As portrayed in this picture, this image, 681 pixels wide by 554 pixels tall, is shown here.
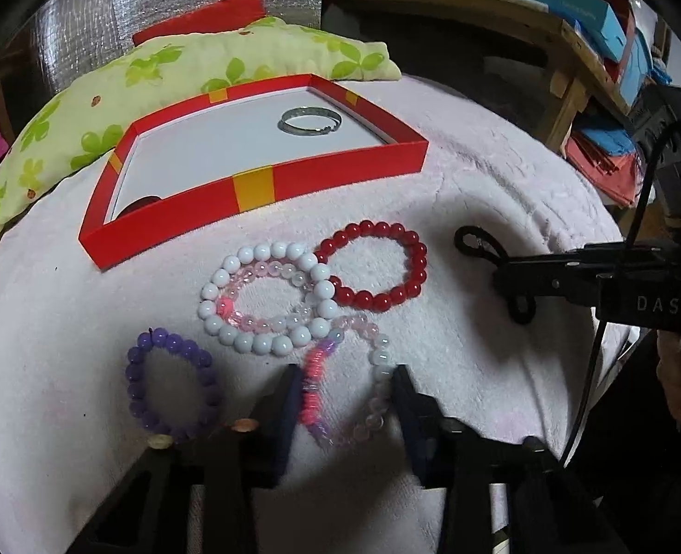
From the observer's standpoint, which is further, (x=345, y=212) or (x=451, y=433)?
(x=345, y=212)

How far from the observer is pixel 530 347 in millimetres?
136

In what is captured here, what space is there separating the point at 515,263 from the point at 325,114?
0.254m

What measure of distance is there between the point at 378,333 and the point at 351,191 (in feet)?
0.365

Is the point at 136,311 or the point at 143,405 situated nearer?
the point at 143,405

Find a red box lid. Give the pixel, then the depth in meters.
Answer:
(252,195), 0.174 meters

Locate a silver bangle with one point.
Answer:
[309, 120]

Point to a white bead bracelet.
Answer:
(271, 302)

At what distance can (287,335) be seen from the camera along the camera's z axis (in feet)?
0.426

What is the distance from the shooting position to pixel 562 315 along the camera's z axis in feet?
0.494

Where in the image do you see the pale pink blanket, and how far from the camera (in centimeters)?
[483,191], 22.0 centimeters

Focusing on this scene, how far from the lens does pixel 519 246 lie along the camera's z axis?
0.594ft

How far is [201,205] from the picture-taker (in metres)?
0.161

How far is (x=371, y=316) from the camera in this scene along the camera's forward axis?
0.140 metres

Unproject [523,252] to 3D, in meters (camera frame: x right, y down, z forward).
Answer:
(0.135, -0.020, 0.177)

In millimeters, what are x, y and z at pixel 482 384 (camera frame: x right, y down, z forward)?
(71, 53, 122)

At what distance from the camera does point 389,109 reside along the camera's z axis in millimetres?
336

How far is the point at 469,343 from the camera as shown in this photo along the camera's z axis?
13.4 cm

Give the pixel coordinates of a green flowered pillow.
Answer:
(183, 70)

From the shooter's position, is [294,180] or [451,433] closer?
[451,433]

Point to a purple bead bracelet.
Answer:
[168,385]

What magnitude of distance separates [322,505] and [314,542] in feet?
0.062

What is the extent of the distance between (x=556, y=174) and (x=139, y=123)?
0.577 m
